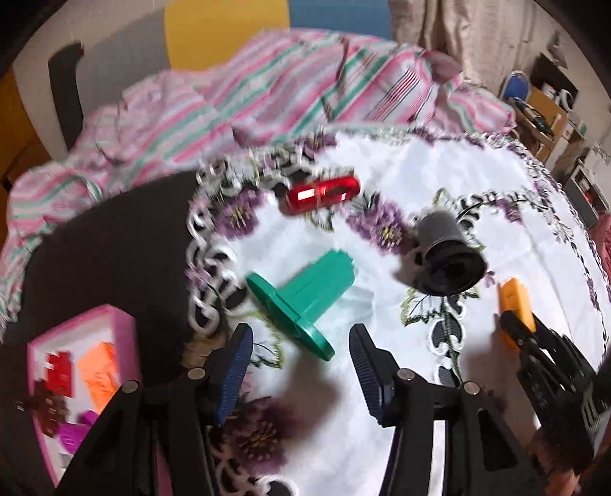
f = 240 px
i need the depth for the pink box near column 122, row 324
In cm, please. roughly 14.3 cm
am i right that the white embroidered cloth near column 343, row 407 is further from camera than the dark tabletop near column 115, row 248 nope
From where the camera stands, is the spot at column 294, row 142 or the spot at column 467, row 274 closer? the spot at column 467, row 274
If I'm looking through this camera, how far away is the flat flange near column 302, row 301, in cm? roughly 13.6 cm
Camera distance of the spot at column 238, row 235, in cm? roughly 20.0 cm
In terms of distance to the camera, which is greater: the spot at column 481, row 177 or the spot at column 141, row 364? the spot at column 481, row 177
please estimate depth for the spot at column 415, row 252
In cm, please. roughly 19.6 cm
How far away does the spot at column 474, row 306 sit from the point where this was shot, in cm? roughly 17.0 cm
